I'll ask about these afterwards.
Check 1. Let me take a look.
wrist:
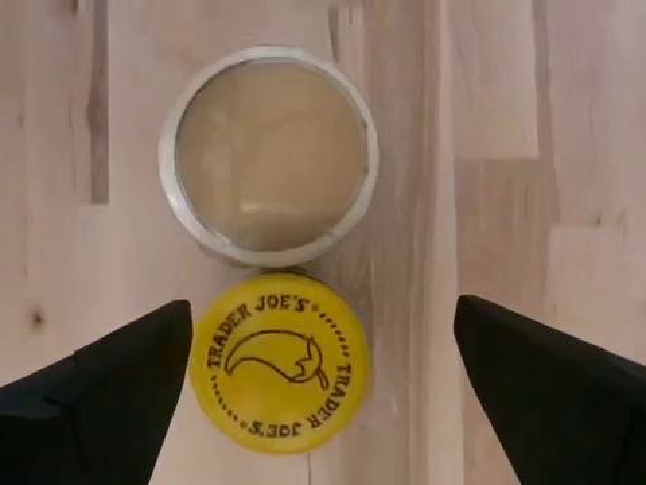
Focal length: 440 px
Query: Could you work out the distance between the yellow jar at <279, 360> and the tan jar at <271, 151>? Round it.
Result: Approximately 0.05 meters.
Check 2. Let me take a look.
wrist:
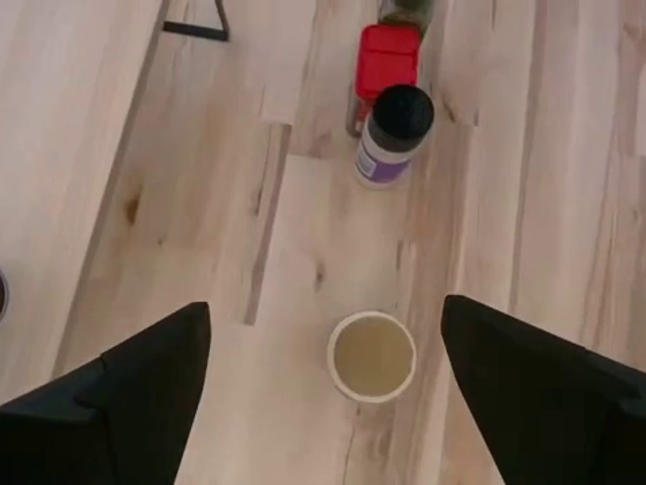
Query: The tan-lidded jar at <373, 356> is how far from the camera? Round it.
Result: Approximately 0.28 meters.
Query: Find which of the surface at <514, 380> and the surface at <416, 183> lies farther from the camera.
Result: The surface at <416, 183>.
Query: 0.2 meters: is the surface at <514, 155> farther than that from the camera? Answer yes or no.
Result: Yes.
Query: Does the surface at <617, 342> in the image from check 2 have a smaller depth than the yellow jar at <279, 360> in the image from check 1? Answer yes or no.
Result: No.
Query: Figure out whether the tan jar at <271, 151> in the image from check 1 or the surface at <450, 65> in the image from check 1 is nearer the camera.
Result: The tan jar at <271, 151> in the image from check 1.
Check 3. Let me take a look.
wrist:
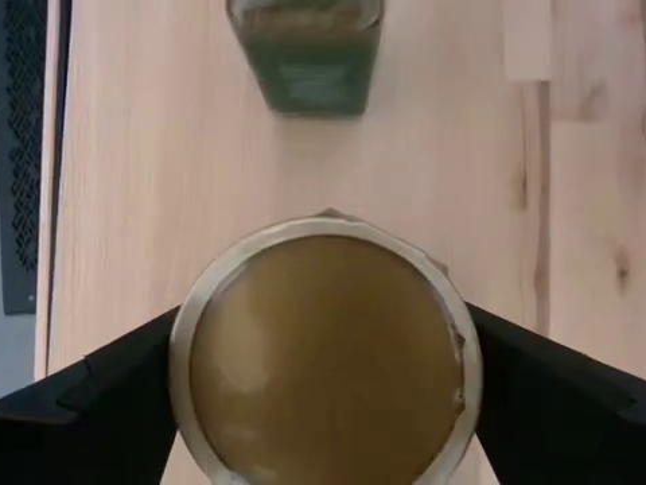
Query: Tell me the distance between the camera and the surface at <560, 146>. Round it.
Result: Approximately 0.34 meters.
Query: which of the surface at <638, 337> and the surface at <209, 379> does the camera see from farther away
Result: The surface at <638, 337>.
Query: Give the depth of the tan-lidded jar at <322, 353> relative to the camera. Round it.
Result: Approximately 0.09 meters.
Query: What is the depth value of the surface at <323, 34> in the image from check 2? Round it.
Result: Approximately 0.45 meters.
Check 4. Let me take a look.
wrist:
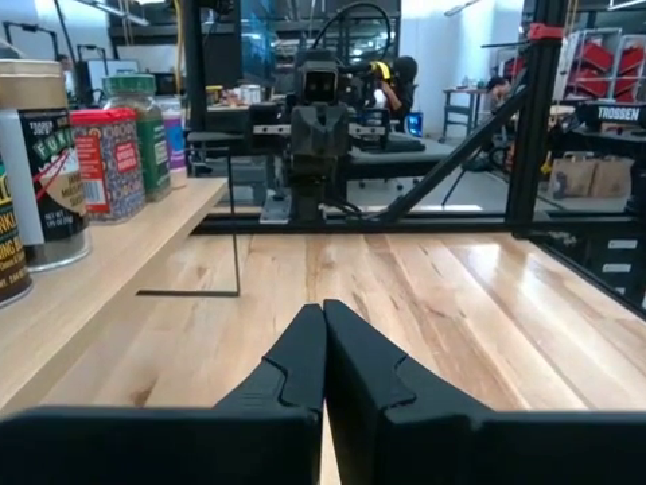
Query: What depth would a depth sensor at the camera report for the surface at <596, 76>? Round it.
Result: Approximately 4.44 meters.
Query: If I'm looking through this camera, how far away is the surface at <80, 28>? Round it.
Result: Approximately 3.98 meters.
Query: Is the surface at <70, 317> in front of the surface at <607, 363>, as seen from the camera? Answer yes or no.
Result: Yes.
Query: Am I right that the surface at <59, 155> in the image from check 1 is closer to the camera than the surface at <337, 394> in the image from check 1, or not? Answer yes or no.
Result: No.
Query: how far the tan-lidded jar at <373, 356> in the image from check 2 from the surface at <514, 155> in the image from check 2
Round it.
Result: Approximately 0.26 meters.
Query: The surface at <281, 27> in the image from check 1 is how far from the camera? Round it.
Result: Approximately 0.23 meters.
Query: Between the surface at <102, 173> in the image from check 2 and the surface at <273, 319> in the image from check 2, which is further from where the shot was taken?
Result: The surface at <273, 319> in the image from check 2.
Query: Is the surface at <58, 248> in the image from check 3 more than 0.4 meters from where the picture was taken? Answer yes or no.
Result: No.
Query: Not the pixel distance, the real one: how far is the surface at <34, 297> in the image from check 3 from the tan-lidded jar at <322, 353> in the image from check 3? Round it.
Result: Approximately 0.69 meters.
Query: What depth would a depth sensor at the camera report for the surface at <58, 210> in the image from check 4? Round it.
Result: Approximately 0.24 meters.
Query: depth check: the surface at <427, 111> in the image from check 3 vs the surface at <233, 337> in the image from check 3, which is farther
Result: The surface at <427, 111> in the image from check 3.
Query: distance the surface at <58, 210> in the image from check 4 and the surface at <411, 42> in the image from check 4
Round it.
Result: Approximately 5.34 meters.
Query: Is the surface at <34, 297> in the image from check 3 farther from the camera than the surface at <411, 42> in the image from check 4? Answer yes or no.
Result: No.
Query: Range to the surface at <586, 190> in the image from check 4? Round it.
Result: Approximately 4.08 meters.
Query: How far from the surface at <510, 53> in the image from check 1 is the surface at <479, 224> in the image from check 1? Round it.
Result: Approximately 0.09 meters.
